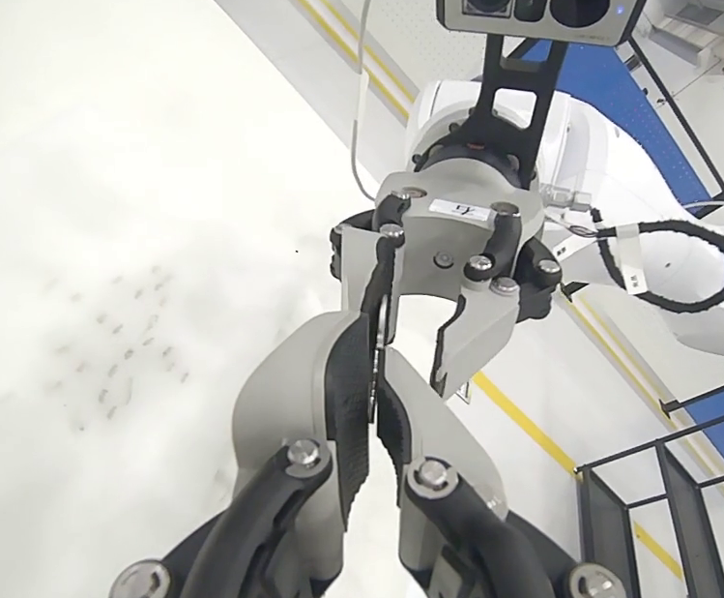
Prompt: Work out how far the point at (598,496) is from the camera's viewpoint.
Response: 80.0 in

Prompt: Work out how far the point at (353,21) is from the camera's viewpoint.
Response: 108.6 in

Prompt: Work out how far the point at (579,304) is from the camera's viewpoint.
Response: 140.2 in

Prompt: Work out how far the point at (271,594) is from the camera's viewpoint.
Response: 2.9 in

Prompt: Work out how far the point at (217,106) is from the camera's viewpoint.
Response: 17.7 in

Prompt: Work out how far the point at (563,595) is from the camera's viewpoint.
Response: 2.7 in

